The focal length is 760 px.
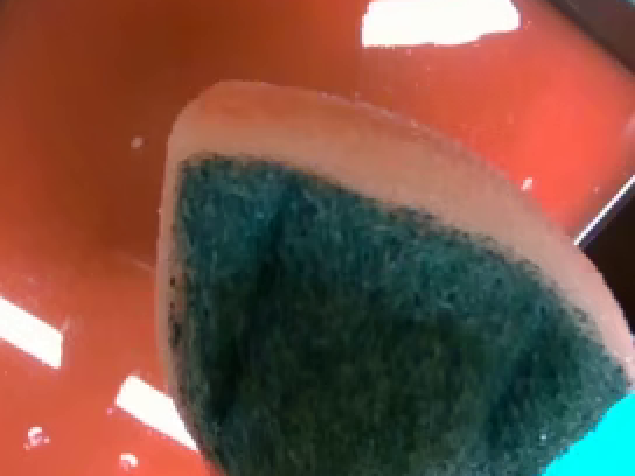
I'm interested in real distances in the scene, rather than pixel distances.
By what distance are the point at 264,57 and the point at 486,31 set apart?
0.06 meters

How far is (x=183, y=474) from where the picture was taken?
0.829ft

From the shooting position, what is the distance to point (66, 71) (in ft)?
0.65

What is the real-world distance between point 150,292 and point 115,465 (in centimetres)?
6.7

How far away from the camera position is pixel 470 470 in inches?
3.00

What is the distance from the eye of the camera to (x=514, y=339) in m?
0.07

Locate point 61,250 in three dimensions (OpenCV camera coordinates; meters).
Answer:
(-0.075, 0.004, 0.218)

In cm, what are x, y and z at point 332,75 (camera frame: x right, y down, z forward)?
(0.4, -4.3, 20.2)

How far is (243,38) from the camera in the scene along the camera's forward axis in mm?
197

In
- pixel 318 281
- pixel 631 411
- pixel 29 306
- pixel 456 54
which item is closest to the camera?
pixel 318 281

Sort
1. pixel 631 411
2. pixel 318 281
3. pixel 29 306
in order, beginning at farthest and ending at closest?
pixel 631 411 → pixel 29 306 → pixel 318 281

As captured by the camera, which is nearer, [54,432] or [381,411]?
[381,411]

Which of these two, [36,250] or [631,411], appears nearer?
[36,250]

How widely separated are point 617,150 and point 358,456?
0.552 feet

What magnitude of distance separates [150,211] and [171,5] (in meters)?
0.06

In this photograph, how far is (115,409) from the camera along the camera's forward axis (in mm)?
241

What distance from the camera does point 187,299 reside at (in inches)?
2.87

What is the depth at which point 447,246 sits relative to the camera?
7.2cm

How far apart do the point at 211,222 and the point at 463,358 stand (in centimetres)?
2.7

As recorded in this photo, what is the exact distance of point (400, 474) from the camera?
7.3 cm

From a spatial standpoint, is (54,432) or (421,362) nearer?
(421,362)

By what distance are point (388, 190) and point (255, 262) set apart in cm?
1.4

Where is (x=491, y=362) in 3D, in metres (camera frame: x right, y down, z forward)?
(0.017, 0.012, 0.074)
